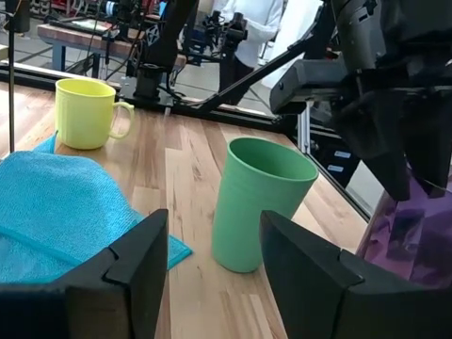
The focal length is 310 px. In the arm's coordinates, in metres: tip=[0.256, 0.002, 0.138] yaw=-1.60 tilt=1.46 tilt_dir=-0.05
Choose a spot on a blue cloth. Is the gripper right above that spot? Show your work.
Blue cloth: at (29, 221)
Where the gripper would land: below the picture
Gap right in the picture ≈ -0.135 m
Gap up in the picture ≈ 0.140 m
Picture right, in the arm's axes = (cos(yaw), sin(yaw)) = (cos(-1.60), sin(-1.60)) = (-0.029, -1.000)
Picture up, in the arm's axes = (-sin(yaw), cos(yaw)) = (1.000, -0.029)
Move = gap right · picture right + gap up · picture up = -0.135 · (-0.029, -1.000) + 0.140 · (1.000, -0.029) = (0.144, 0.131) m
Goal = tip + move = (0.256, 0.002) + (0.144, 0.131) = (0.400, 0.133) m
Distance to move = √(0.144² + 0.131²) = 0.195 m
Lined up (within 0.02 m)? 0.195 ≥ 0.02, so no
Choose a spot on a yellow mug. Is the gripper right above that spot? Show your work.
Yellow mug: at (85, 112)
Where the gripper would land: below the picture
Gap right in the picture ≈ -0.148 m
Gap up in the picture ≈ 0.338 m
Picture right, in the arm's axes = (cos(yaw), sin(yaw)) = (cos(-1.60), sin(-1.60)) = (-0.029, -1.000)
Picture up, in the arm's axes = (-sin(yaw), cos(yaw)) = (1.000, -0.029)
Move = gap right · picture right + gap up · picture up = -0.148 · (-0.029, -1.000) + 0.338 · (1.000, -0.029) = (0.342, 0.138) m
Goal = tip + move = (0.256, 0.002) + (0.342, 0.138) = (0.598, 0.140) m
Distance to move = √(0.342² + 0.138²) = 0.369 m
Lined up (within 0.02 m)? 0.369 ≥ 0.02, so no
